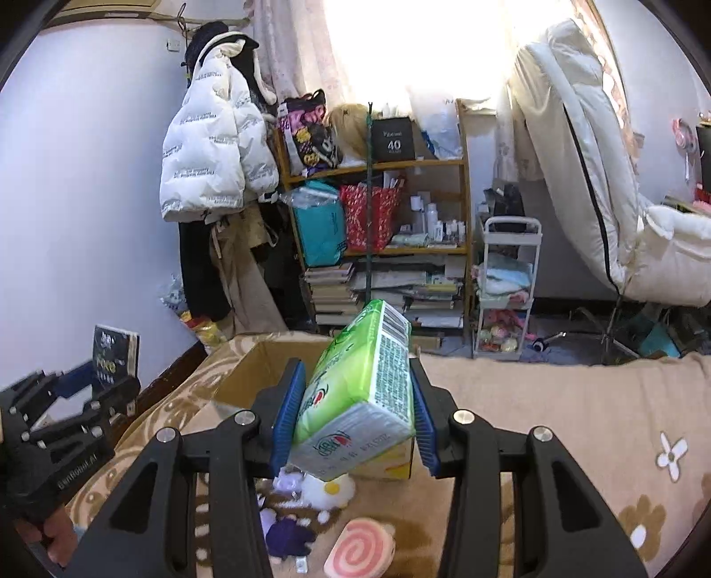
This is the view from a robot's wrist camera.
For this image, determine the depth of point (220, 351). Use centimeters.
61.7 centimeters
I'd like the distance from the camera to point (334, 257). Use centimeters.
107.3 centimeters
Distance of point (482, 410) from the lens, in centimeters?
36.0 centimeters
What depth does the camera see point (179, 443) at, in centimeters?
5.7 centimeters
